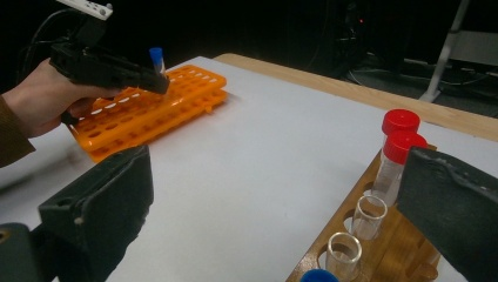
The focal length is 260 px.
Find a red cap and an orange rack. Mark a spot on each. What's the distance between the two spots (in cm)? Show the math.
Red cap: at (403, 139), depth ≈ 14.7 cm
Orange rack: at (127, 120), depth ≈ 36.7 cm
Difference across the image ≈ 26.5 cm
Depth difference = 36.7 - 14.7 = 22.0 cm
Straight-line distance = √(difference across the image² + depth difference²) = √(26.5² + 22.0²) = 34.4 cm
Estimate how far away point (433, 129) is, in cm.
35.2
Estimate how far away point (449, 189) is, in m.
0.068
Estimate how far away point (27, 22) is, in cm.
81.3
